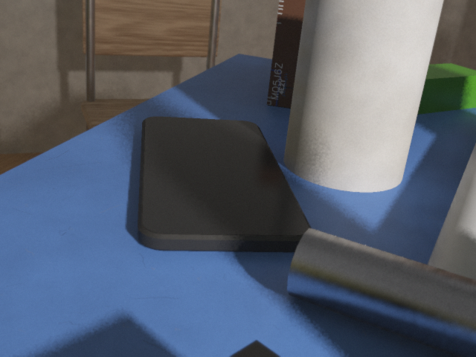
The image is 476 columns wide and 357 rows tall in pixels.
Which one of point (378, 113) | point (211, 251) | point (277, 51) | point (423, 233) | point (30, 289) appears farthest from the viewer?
point (277, 51)

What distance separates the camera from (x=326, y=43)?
295 millimetres

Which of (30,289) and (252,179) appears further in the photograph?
(252,179)

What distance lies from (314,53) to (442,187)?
111 millimetres

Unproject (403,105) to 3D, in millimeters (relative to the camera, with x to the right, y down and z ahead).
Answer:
(87, -38, 303)

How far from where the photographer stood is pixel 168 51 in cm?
179.1

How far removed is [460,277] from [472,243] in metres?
0.030

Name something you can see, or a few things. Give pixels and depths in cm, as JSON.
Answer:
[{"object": "phone", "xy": [213, 189], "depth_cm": 28.3}]

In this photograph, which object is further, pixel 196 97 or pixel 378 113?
pixel 196 97

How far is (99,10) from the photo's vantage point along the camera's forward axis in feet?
5.476

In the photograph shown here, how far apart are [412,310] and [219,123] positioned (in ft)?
0.706

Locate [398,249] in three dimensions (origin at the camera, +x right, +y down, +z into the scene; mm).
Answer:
(73, 32, 262)

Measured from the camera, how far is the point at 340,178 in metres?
0.315

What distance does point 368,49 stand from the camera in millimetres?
286

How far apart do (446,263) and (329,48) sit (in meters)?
0.134

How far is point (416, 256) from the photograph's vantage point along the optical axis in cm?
25.8

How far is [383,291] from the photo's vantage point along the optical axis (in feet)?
0.634

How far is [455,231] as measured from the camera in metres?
0.231
